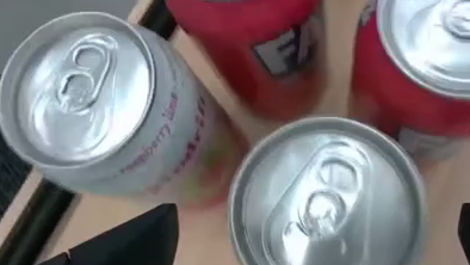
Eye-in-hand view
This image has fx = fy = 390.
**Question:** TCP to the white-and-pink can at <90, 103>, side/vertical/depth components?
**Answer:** I'd say 69 mm to the left, 30 mm up and 18 mm forward.

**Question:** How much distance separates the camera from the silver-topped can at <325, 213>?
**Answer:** Depth: 111 mm.

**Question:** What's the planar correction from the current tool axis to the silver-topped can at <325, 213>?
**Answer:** Move 2 mm to the right and 2 mm up.

